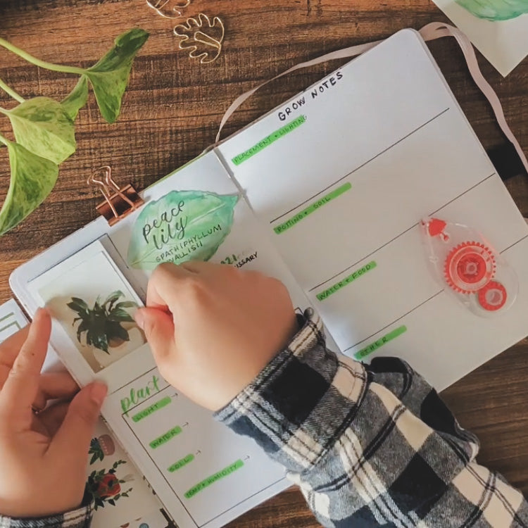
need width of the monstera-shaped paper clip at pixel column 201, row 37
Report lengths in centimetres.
3.0 cm
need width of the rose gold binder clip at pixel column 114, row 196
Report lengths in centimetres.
2.6 cm
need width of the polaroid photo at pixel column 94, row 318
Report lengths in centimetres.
5.8 cm
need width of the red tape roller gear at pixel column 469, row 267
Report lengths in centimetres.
3.4 cm
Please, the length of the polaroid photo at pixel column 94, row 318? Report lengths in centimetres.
8.3 cm
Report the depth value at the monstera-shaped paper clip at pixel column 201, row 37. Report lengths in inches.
22.7 in
